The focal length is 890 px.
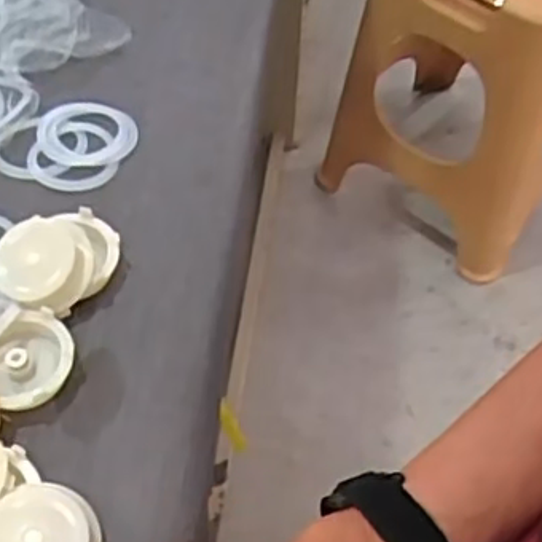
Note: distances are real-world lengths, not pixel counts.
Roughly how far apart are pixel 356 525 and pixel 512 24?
847 mm

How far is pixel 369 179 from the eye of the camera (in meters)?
1.507

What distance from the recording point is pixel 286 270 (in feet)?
4.495

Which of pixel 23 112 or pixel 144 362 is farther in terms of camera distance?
pixel 23 112

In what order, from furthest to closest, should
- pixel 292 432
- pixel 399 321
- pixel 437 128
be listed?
pixel 437 128 → pixel 399 321 → pixel 292 432

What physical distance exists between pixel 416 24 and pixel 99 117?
69.7cm

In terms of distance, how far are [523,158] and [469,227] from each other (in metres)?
0.146

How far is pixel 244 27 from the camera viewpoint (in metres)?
0.674

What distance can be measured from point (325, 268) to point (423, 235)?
191mm

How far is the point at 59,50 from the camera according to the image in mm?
622

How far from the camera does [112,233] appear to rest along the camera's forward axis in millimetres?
524

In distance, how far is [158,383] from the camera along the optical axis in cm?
48.0

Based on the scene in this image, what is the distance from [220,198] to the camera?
1.862 ft

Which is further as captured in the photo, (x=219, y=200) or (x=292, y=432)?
(x=292, y=432)

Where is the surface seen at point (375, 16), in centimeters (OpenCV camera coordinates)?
(14.1, -34.1, 120.5)

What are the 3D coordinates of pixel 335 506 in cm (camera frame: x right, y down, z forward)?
(2.8, 10.2, 38.2)

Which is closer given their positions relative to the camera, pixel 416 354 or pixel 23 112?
pixel 23 112

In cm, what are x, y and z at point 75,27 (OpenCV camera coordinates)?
(-13.4, -16.7, 62.3)

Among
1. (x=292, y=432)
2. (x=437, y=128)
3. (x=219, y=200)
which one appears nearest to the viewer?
(x=219, y=200)

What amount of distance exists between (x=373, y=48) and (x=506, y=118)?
0.205 metres

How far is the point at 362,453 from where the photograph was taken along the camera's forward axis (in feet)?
4.014

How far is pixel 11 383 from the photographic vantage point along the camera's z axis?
48.1 cm

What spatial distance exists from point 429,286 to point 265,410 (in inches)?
13.73
